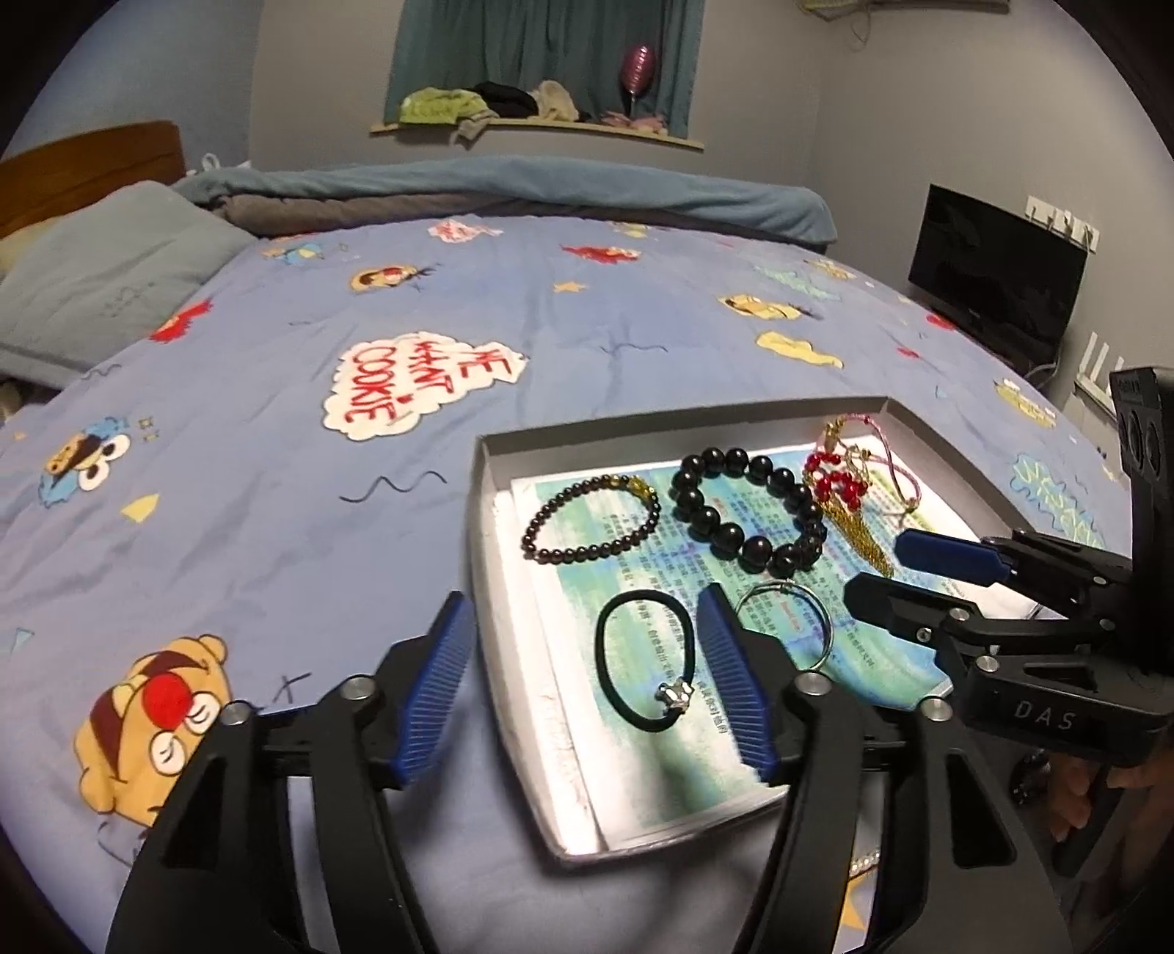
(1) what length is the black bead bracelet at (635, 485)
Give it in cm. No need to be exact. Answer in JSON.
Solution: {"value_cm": 7}
